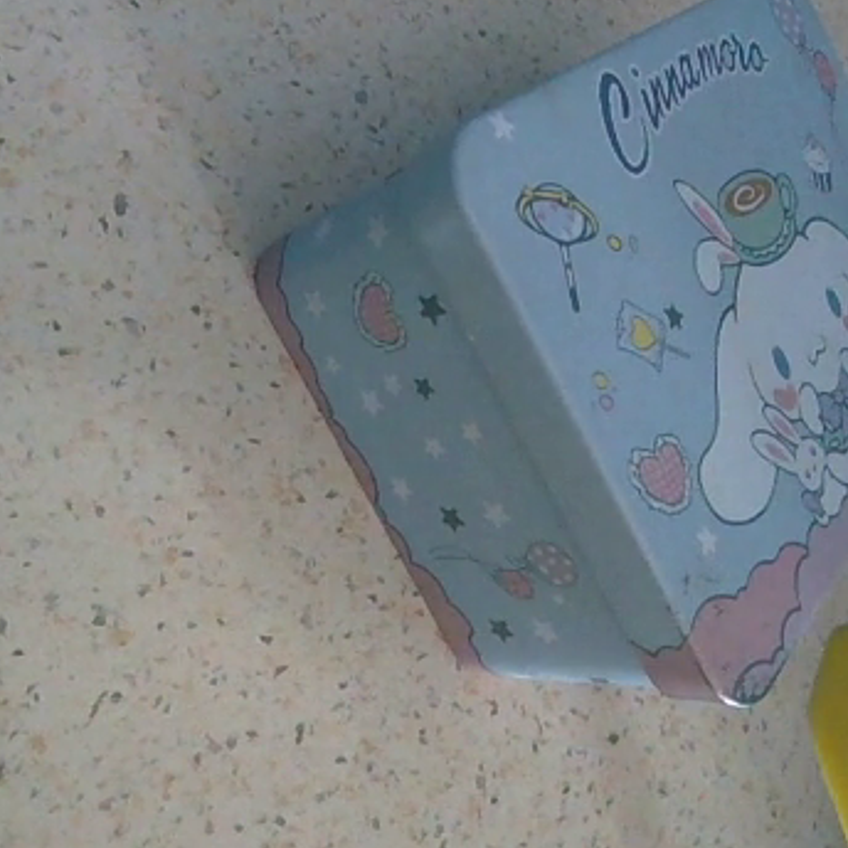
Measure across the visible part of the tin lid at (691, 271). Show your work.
True size ≈ 12.5 cm
Edges: (588, 64), (837, 562)
Size in the image = √((837 - 588)² + (562 - 64)²) = 557 px
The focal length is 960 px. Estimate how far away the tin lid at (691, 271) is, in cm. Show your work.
Distance = focal length · true size / size in the image = 960 · 12.5 / 557 = 21.5 cm
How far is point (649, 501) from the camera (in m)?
0.184
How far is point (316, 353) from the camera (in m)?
0.228
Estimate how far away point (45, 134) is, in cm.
21.3
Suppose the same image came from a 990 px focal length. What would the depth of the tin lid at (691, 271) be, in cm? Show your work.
Distance = focal length · true size / size in the image = 990 · 12.5 / 557 = 22.2 cm
